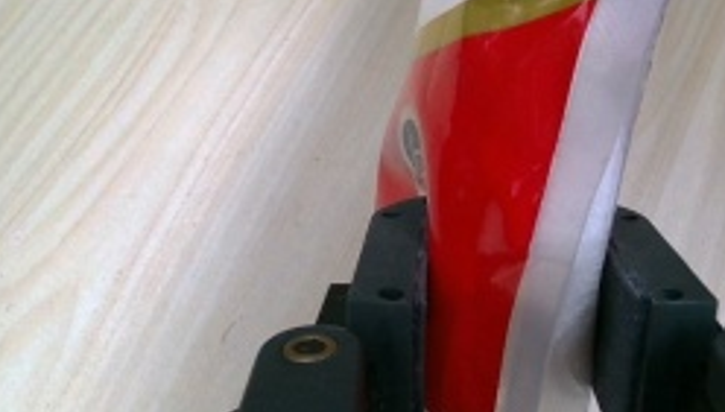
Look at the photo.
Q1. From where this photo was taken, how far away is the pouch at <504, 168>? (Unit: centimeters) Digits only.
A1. 8.8

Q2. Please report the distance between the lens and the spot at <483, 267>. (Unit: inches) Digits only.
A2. 3.5

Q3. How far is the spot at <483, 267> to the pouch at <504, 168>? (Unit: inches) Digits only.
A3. 0.6

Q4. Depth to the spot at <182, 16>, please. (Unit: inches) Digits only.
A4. 11.8

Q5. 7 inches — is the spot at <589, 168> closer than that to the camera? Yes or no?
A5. Yes

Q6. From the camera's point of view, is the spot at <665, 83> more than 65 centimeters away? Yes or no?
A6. No

